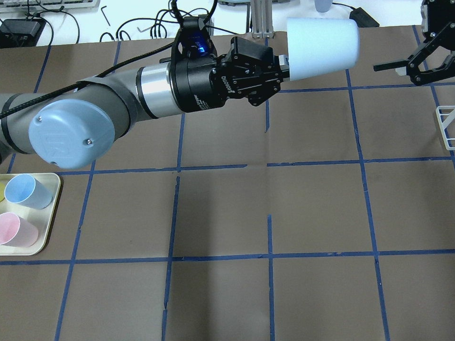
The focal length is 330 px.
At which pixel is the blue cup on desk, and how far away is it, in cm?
(321, 5), 118.7 cm
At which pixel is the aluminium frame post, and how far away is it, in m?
(261, 22), 1.005 m
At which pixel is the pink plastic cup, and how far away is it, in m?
(4, 228), 0.804 m
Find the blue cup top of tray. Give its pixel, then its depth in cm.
(22, 188), 84.6 cm
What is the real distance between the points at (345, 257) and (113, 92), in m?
0.603
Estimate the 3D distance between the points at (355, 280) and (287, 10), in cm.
97.3
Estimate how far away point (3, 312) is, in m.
0.767
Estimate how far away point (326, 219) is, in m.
0.813
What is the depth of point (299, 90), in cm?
98.0
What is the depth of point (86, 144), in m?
0.364
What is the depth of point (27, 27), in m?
1.227
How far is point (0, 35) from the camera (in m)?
1.209
